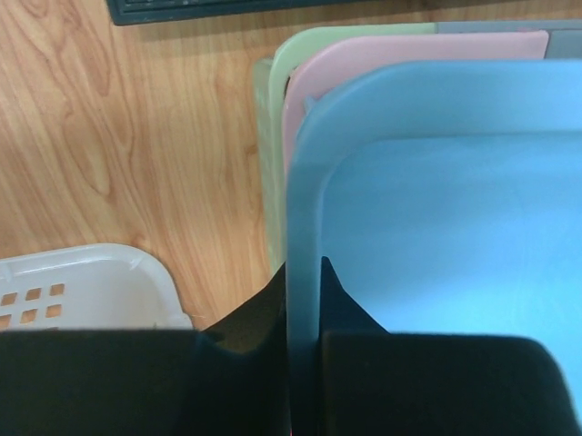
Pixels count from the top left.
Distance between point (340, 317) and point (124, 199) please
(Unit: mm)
168 mm
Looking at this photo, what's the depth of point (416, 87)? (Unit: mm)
73 mm
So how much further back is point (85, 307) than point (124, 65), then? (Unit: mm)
37 mm
